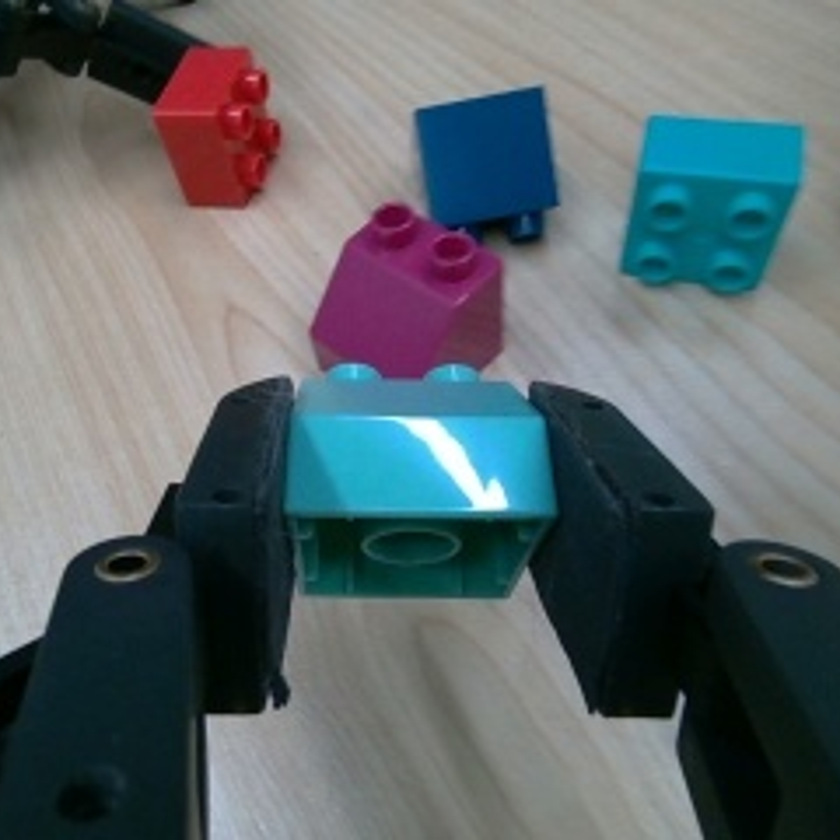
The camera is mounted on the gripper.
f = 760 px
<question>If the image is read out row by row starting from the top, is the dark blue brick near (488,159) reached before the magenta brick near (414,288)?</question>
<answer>yes</answer>
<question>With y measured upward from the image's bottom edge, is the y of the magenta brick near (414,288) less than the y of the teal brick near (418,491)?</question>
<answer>no</answer>
